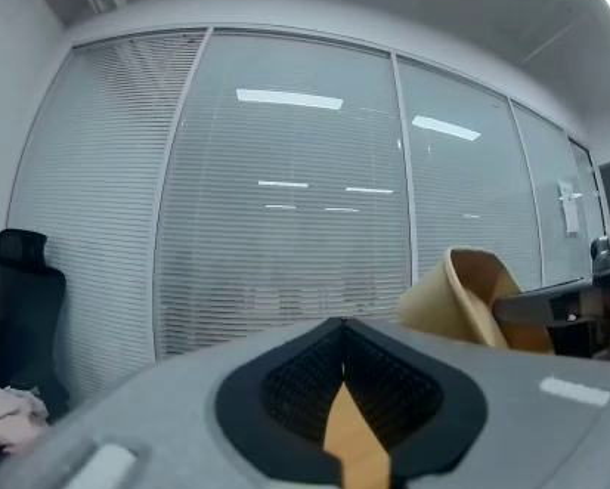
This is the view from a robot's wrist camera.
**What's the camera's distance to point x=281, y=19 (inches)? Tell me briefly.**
About 37.6in from the camera.

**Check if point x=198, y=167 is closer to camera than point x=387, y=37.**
yes

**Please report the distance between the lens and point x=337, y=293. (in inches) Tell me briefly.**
Approximately 35.7in.

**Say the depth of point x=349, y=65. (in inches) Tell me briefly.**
Roughly 38.8in from the viewpoint.

